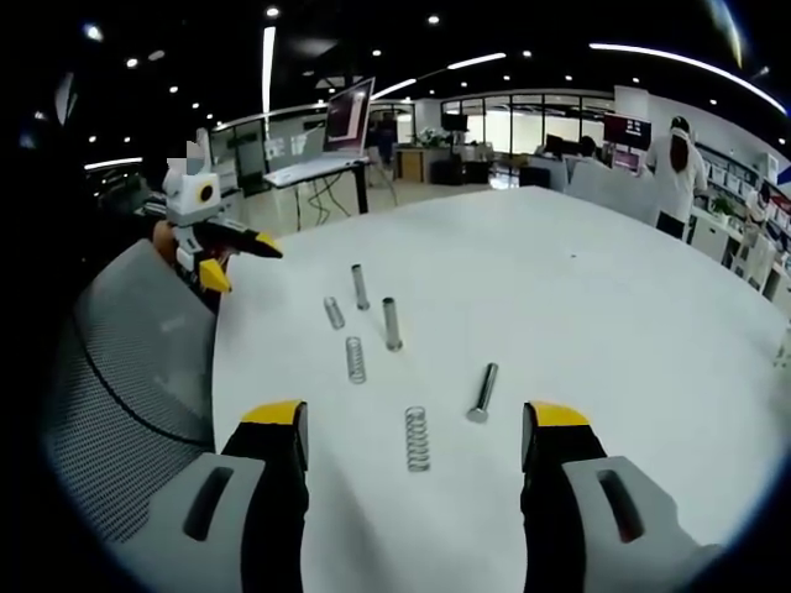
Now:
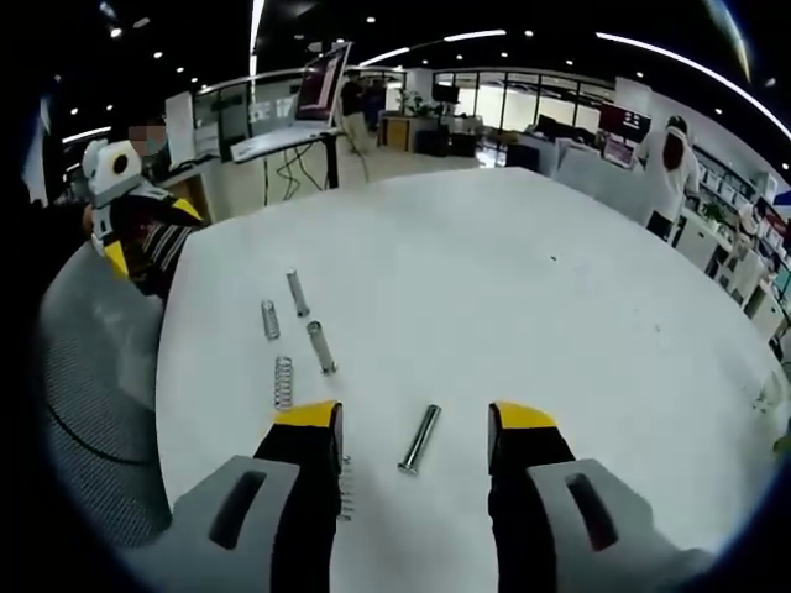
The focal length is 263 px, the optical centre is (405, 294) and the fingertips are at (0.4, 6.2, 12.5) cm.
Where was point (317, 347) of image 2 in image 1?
[388, 323]
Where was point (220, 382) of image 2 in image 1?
[289, 364]
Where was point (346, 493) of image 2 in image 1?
[422, 443]
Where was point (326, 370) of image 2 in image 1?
[393, 347]
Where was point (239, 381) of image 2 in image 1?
[309, 361]
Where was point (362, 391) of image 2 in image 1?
[426, 360]
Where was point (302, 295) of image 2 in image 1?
[363, 289]
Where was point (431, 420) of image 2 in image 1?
[490, 375]
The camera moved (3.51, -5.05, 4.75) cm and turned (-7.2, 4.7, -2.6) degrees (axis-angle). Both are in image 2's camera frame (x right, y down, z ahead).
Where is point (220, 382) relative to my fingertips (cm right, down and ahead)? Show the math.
In image 1: (289, 364)
Lens distortion: too large to triangulate
Depth by eye ≈ 20.3 cm
Right of the camera ≈ -18.5 cm
Down from the camera ≈ 8.8 cm
Offset = (right, down, depth) - fingertips = (-18.5, 8.8, 20.3) - (0.4, 6.2, 12.5) = (-18.9, 2.6, 7.8) cm
Between the fingers? no
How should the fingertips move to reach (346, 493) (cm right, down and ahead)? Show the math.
In image 1: (422, 443)
Lens distortion: too large to triangulate
Depth by eye ≈ 14.4 cm
Right of the camera ≈ -4.2 cm
Down from the camera ≈ 14.2 cm
Offset = (right, down, depth) - fingertips = (-4.2, 14.2, 14.4) - (0.4, 6.2, 12.5) = (-4.6, 8.0, 1.9) cm
Between the fingers? no
